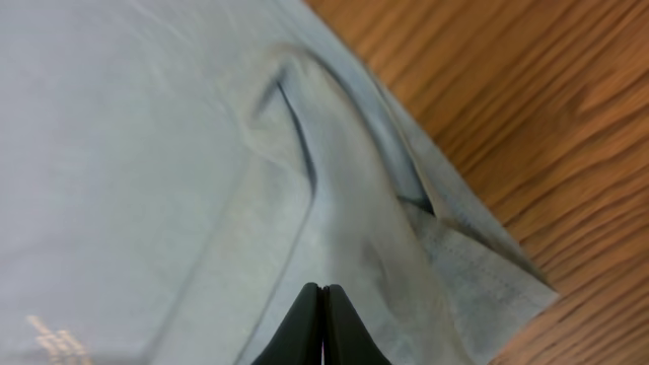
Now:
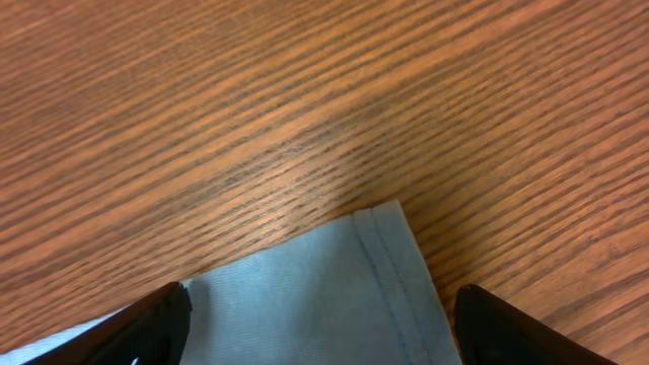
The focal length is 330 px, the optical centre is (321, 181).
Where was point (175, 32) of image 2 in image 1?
out of view
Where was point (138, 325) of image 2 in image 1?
on the gripper
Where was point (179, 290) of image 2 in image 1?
on the gripper
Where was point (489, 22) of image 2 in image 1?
out of view
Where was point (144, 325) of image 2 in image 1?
on the gripper
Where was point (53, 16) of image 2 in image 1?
out of view
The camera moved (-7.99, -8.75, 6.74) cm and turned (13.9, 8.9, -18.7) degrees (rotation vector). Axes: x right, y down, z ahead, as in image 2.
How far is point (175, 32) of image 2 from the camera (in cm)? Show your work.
Match in image 1: out of view, so can't triangulate
Depth by eye ≈ 12.1 cm
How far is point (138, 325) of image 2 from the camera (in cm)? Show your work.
Match in image 1: it moves with the camera, so can't triangulate
Depth by eye ≈ 6.9 cm
